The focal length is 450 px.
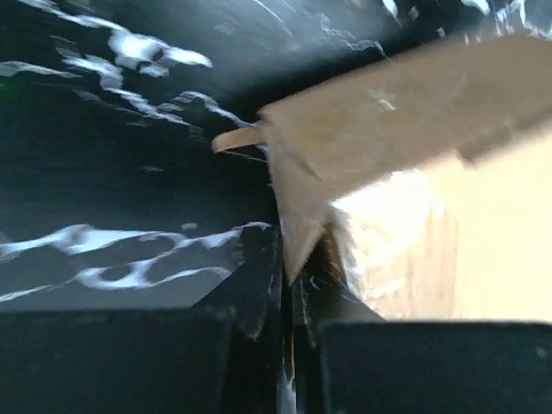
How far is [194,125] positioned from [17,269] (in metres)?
0.076

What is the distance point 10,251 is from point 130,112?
0.061 m

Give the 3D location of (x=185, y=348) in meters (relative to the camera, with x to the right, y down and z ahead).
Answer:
(-0.007, 0.011, 0.034)

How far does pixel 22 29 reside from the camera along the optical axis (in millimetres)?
123

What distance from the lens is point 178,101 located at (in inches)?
5.65

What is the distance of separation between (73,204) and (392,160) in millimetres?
107

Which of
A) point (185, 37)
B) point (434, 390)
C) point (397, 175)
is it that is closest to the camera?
point (434, 390)

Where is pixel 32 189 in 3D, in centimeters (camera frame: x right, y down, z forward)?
(-7.7, -0.6, 14.3)

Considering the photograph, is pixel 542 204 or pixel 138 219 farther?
pixel 138 219

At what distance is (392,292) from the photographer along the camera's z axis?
0.101 m

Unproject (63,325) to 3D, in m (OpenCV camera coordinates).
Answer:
(-0.017, 0.009, 0.037)

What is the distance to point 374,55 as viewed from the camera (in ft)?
0.510

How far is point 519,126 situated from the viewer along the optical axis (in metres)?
0.093

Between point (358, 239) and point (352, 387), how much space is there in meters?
0.060

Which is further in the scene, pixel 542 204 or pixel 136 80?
pixel 136 80

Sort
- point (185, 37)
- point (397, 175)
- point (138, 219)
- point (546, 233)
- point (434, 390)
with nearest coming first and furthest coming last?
point (434, 390)
point (397, 175)
point (546, 233)
point (185, 37)
point (138, 219)

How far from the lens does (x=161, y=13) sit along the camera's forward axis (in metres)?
0.131

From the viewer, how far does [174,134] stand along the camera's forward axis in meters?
0.148

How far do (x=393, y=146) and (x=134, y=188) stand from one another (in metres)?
0.092

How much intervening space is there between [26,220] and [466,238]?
0.434 feet

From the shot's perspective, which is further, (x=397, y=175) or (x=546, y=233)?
(x=546, y=233)

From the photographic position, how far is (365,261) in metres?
0.095

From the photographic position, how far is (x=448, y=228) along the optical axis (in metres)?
0.098
